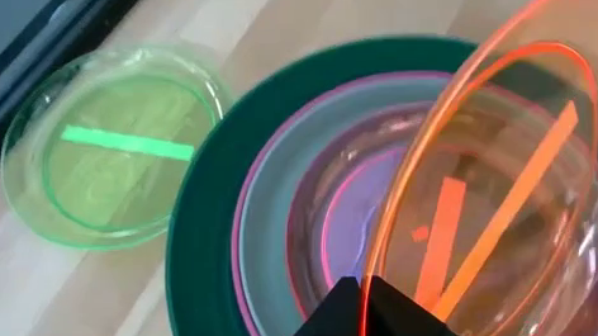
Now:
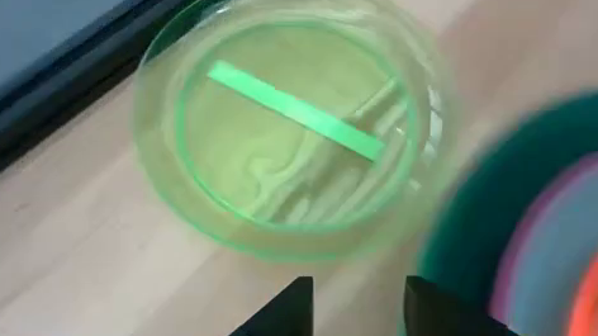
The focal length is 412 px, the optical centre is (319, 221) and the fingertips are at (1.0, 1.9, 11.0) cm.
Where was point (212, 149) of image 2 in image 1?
[72, 189]
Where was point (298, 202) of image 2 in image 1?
[139, 204]
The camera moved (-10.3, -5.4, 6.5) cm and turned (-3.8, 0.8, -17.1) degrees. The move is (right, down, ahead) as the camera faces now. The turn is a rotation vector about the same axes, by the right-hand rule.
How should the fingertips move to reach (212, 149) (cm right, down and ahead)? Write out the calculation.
In image 1: (72, 189)
Lens distortion: small
Without the rotation = (72, 189) rotated by (3.8, -0.8, 17.1) degrees = (86, 87)
Disparity in x = 86 - 212 = -126 px
Pixels from centre = 86 - 319 = -233 px
Depth = (focal length * move right - pixels from centre * move ahead) / disparity = (412 * (-10.3) - (-233) * 6.5) / (-126) = (-4243.6 - (-1514.5)) / (-126) = -2729.1 / (-126) = 21.7 cm
Right of the camera = (x - centre x) * depth / focal length = (212 - 319) * 21.7 / 412 = -5.6 cm
Down from the camera = (y - centre y) * depth / focal length = (149 - 221) * 21.7 / 412 = -3.8 cm
From the fingertips = (right, down, depth) - fingertips = (-5.6, -3.8, 21.7) - (1.0, 1.9, 11.0) = (-6.6, -5.7, 10.7) cm
Between the fingers? no
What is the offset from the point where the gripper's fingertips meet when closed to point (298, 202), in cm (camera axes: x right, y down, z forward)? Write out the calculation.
In image 1: (139, 204)
Lens distortion: small
Without the rotation = (139, 204) rotated by (3.8, -0.8, 17.1) degrees = (148, 123)
Disparity in x = 148 - 298 = -150 px
Pixels from centre = 148 - 319 = -171 px
Depth = (focal length * move right - pixels from centre * move ahead) / disparity = (412 * (-10.3) - (-171) * 6.5) / (-150) = (-4243.6 - (-1111.5)) / (-150) = -3132.1 / (-150) = 20.9 cm
Right of the camera = (x - centre x) * depth / focal length = (298 - 319) * 20.9 / 412 = -1.1 cm
Down from the camera = (y - centre y) * depth / focal length = (202 - 221) * 20.9 / 412 = -1.0 cm
From the fingertips = (right, down, depth) - fingertips = (-1.1, -1.0, 20.9) - (1.0, 1.9, 11.0) = (-2.1, -2.9, 9.9) cm
Between the fingers? no
